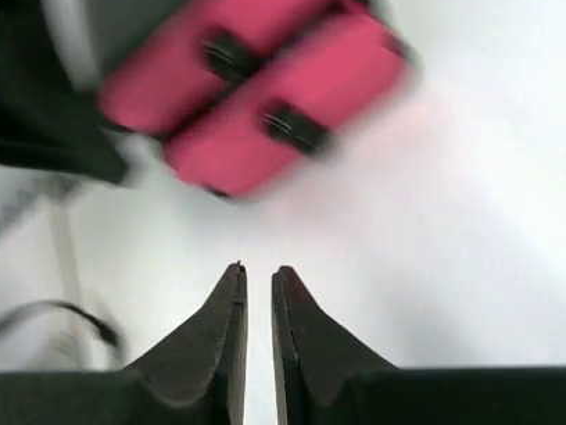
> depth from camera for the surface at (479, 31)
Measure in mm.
It's 413 mm away.
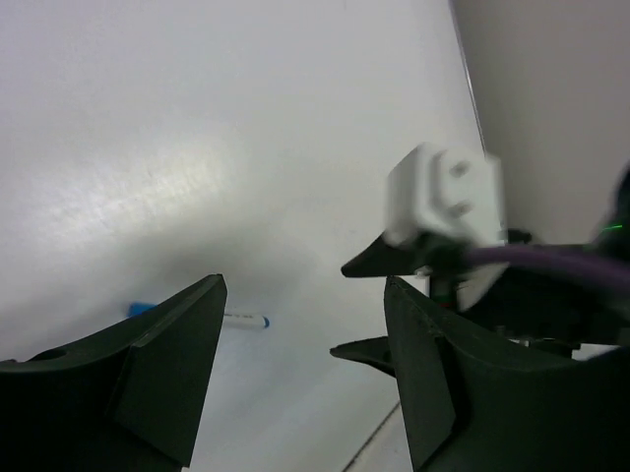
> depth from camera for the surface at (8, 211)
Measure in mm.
It's 237 mm away.
